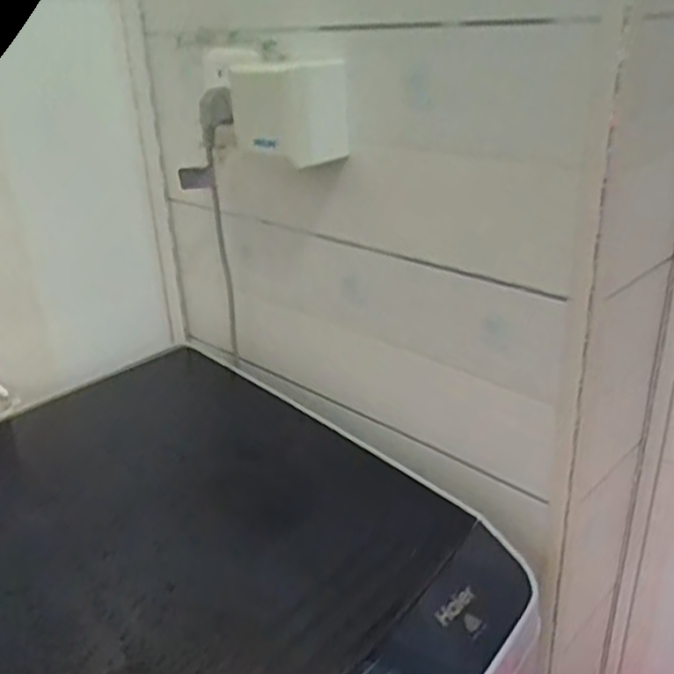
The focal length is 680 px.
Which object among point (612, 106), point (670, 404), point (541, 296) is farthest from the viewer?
point (670, 404)

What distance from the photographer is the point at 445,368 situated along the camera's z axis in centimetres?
63.5

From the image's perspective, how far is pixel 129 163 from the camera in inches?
33.14

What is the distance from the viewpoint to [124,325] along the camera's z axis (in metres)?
0.885

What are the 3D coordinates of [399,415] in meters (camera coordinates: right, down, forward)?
(0.065, 0.081, 0.699)

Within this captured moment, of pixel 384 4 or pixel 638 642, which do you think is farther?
pixel 638 642

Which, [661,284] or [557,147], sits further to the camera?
[661,284]

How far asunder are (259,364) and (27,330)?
0.906ft

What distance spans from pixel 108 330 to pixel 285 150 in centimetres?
40.7

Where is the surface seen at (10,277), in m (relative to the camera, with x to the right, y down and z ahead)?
(-0.374, -0.068, 0.775)

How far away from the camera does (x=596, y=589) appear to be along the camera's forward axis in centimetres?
70.1

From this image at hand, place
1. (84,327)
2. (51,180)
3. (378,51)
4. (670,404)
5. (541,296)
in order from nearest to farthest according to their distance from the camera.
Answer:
(541,296), (378,51), (670,404), (51,180), (84,327)

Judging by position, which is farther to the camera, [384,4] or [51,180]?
[51,180]

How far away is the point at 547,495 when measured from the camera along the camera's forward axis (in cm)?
59.7

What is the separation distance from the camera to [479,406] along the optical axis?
62.1 cm

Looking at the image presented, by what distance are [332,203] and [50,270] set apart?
377 mm

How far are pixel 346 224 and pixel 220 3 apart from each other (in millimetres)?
284

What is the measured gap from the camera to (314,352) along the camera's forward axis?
761mm

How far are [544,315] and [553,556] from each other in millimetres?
234

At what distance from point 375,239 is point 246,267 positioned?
21.2 centimetres

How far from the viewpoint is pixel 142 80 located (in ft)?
2.683

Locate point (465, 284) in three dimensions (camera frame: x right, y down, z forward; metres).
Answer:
(0.111, -0.045, 0.580)

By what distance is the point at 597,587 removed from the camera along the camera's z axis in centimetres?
70.0
